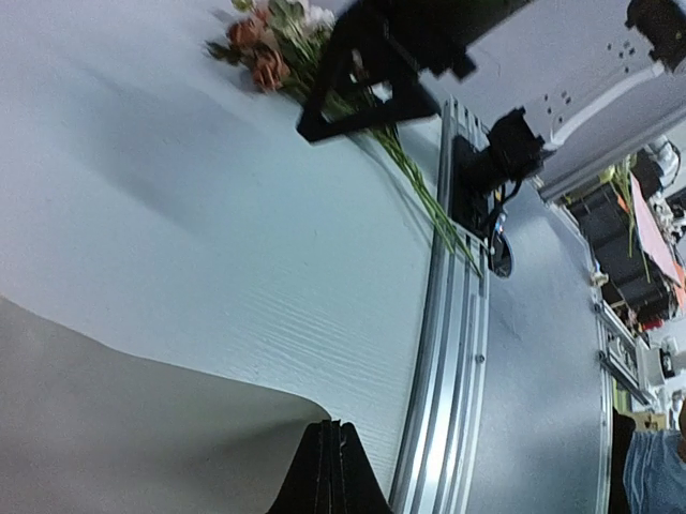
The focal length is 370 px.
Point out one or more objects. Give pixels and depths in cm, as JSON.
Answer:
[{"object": "paper", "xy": [161, 418], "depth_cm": 19.8}, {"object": "rail", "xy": [445, 353], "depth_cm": 37.3}, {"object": "flowers", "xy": [263, 48], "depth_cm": 39.4}]

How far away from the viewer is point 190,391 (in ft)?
0.716

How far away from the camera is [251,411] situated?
23.6 centimetres

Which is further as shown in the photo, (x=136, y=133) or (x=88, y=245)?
(x=136, y=133)

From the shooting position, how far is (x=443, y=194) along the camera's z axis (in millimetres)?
501

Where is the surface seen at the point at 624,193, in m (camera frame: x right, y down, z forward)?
(0.788, -0.155, 0.766)

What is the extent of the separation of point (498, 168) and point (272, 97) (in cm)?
32.3

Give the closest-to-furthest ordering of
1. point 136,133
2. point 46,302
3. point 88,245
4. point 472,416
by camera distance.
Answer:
1. point 46,302
2. point 88,245
3. point 136,133
4. point 472,416

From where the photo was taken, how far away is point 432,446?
1.036ft

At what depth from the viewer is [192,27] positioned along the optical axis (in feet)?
1.262

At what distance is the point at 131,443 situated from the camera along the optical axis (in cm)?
17.8

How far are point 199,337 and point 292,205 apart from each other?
160mm

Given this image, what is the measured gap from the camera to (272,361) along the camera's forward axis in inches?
11.16

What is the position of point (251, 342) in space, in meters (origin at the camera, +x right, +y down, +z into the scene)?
(-0.066, 0.073, 0.281)

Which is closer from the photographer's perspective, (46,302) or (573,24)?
(46,302)

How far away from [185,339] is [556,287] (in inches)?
24.37

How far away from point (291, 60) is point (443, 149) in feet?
0.986

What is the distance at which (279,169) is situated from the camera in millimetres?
367
